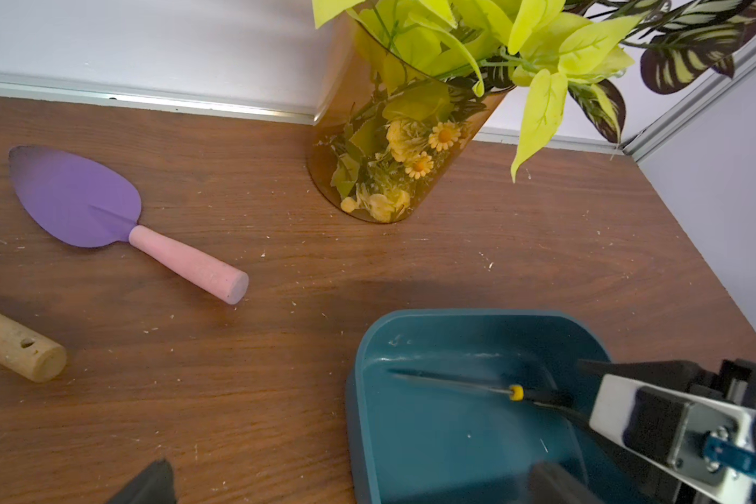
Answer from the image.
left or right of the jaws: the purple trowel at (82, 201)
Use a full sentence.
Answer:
To grasp the purple trowel at (82, 201), the jaws have to slide left.
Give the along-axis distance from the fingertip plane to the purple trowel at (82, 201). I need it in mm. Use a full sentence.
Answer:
For the fingertips to be even with the purple trowel at (82, 201), the arm must advance 227mm.
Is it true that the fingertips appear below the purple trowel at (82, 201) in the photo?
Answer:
Yes.
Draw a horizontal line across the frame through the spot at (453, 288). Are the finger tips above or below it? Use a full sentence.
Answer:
In the frame, the finger tips are below the spot at (453, 288).
